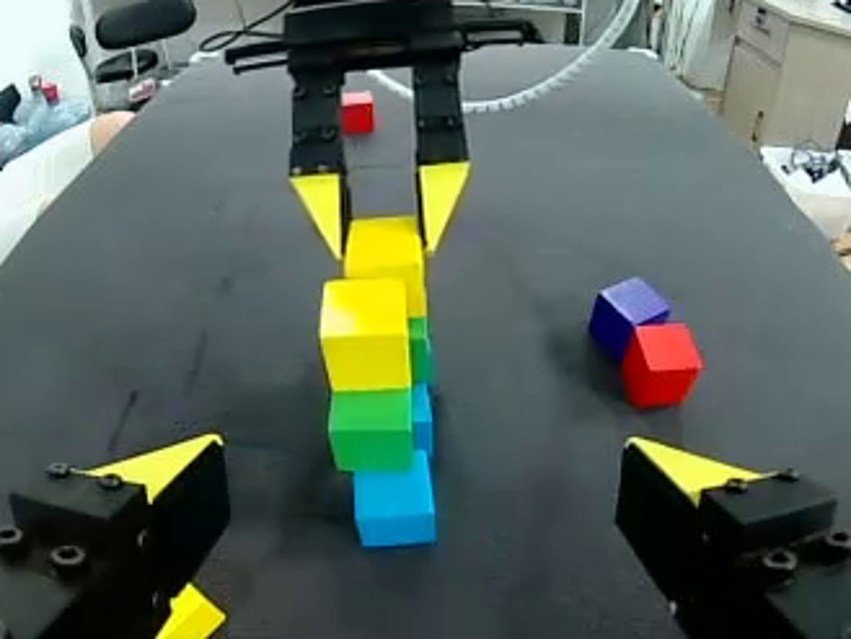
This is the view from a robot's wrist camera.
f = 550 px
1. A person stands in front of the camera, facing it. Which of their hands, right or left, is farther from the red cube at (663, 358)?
right
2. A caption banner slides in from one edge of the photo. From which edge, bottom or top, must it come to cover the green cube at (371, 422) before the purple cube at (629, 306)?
bottom
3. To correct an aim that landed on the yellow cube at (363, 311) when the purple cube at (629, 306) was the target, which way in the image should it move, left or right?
right
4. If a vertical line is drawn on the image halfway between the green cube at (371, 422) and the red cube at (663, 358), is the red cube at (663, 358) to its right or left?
right
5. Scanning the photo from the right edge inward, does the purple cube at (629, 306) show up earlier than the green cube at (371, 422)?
yes
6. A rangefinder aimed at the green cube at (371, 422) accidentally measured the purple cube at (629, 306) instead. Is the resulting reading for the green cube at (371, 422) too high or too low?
too high
